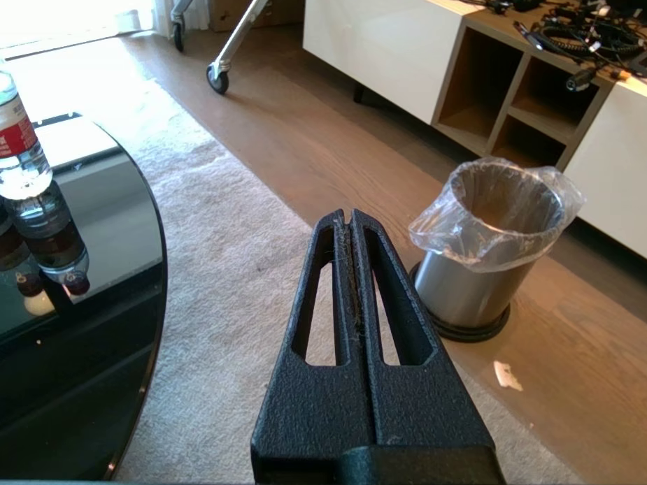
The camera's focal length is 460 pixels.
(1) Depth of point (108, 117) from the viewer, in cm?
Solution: 140.8 cm
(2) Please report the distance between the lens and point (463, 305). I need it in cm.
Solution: 90.8 cm
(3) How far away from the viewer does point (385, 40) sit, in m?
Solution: 1.331 m
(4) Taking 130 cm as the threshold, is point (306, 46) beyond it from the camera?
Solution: yes
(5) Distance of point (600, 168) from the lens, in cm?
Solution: 100.7 cm
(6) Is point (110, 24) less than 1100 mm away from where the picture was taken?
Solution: no
